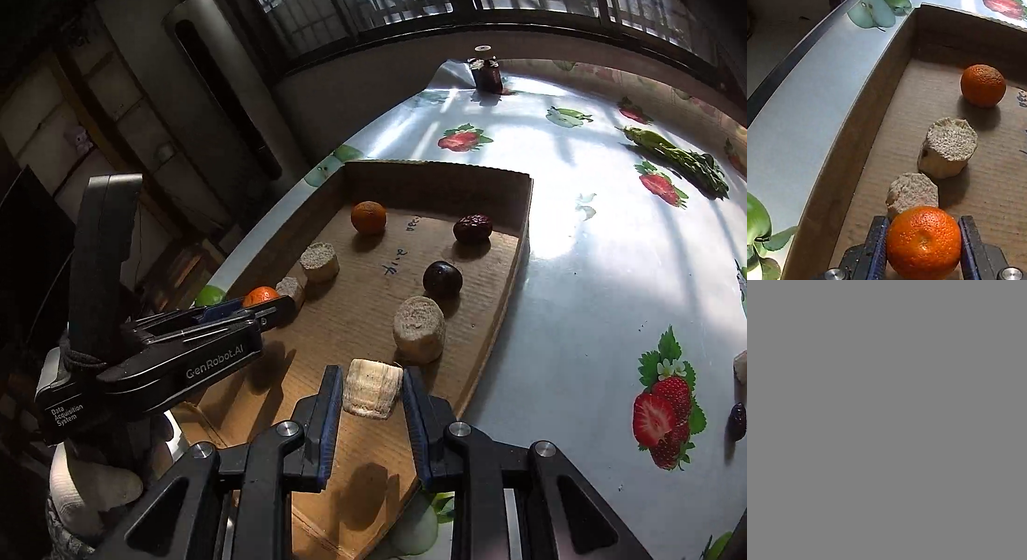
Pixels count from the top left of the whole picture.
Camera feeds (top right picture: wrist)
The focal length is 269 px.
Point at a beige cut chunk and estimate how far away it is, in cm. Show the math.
Position in the image: (912, 193)
Edge pixels: (885, 199), (936, 186)
Apparent size = √((936 - 885)² + (199 - 186)²) = 53 px
Actual size ≈ 2.7 cm
Depth = focal length · actual size / apparent size = 269 · 2.7 / 53 = 13.7 cm
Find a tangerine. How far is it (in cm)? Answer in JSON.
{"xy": [923, 243], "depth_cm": 9.9}
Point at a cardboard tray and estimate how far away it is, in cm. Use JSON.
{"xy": [1012, 33], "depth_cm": 19.9}
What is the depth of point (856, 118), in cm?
14.3
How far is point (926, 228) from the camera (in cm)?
10.1
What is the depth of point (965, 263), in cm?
9.4
